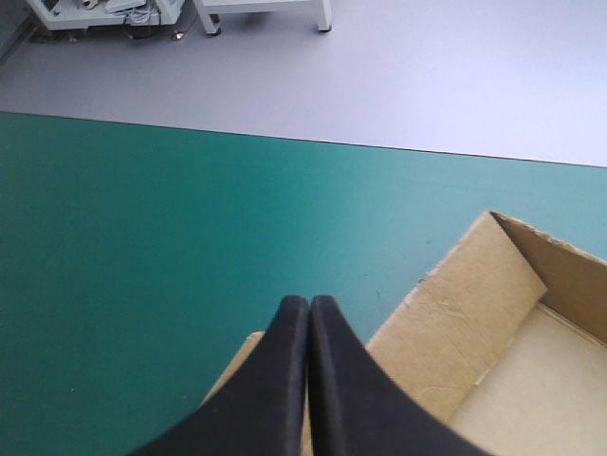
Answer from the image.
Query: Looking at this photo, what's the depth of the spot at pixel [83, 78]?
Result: about 2.172 m
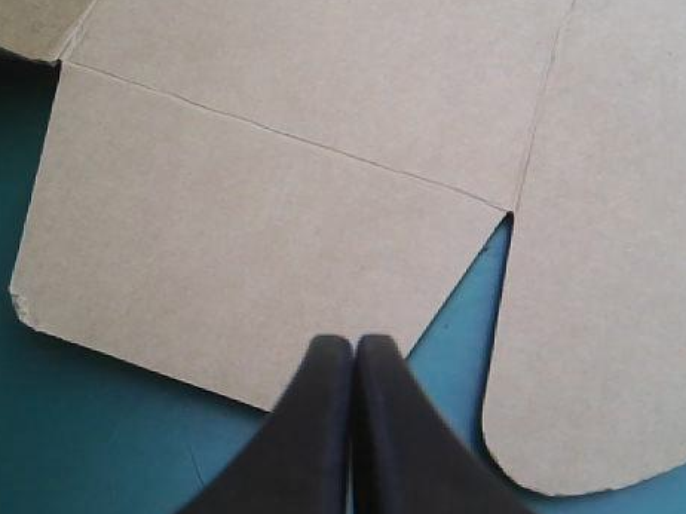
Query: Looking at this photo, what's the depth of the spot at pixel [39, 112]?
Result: about 0.277 m
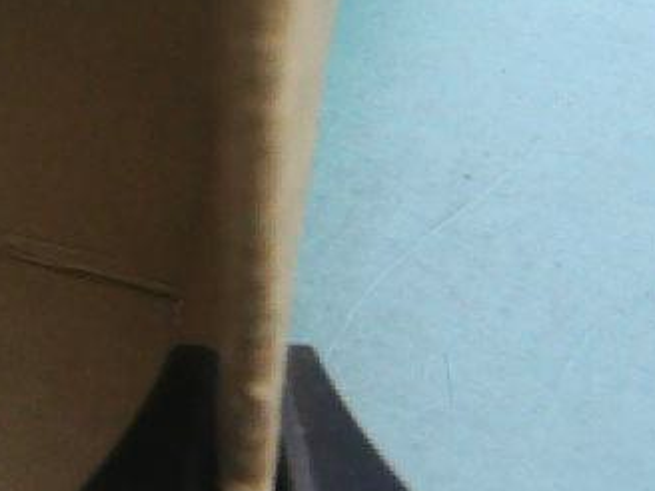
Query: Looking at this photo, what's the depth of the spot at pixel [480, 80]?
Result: about 0.274 m
